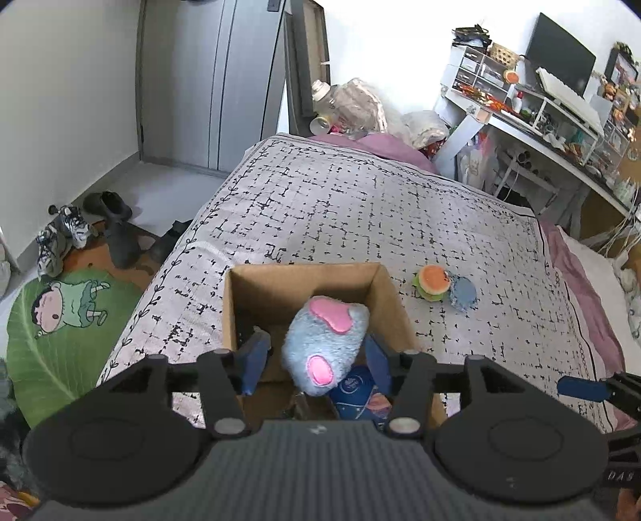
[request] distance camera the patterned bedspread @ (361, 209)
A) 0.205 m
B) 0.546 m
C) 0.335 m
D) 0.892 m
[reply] B) 0.546 m
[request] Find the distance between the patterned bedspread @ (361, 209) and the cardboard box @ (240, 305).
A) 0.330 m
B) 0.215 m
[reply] A) 0.330 m
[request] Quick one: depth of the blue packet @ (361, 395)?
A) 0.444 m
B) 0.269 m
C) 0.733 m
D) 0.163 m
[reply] B) 0.269 m
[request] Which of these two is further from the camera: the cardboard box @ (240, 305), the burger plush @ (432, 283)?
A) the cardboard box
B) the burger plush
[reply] B) the burger plush
